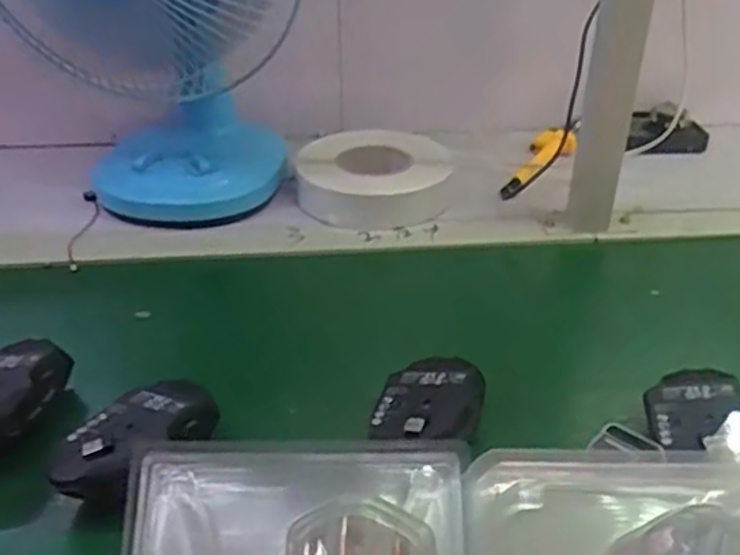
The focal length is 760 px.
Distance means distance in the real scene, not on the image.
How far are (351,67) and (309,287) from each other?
45.6cm

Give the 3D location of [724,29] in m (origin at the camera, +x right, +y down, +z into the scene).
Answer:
(0.450, -0.315, 0.949)

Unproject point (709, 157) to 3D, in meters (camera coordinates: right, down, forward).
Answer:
(0.431, -0.153, 0.951)

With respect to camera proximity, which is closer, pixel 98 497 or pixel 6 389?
pixel 98 497

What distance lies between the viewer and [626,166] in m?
0.884

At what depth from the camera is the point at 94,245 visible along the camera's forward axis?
76.0 cm

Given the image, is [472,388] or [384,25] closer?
[472,388]

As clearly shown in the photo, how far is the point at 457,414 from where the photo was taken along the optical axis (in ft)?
1.756

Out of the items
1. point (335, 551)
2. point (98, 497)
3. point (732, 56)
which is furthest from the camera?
point (732, 56)

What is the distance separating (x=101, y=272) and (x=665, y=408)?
0.519m

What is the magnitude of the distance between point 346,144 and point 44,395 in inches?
17.27

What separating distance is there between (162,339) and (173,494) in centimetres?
32.9

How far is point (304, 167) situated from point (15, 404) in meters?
0.412

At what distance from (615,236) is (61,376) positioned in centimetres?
53.9

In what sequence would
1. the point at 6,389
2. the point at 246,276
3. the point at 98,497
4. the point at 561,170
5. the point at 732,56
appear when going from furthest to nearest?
1. the point at 732,56
2. the point at 561,170
3. the point at 246,276
4. the point at 6,389
5. the point at 98,497

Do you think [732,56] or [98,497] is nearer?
[98,497]

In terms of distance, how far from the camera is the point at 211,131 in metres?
0.847

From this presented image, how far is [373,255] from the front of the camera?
755 mm

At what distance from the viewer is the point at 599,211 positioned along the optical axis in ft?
2.562

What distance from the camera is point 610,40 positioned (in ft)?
2.323

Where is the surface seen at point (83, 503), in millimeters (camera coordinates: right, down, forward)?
(-185, 147, 502)

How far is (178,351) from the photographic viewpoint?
0.658m

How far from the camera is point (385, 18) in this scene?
101.6 cm
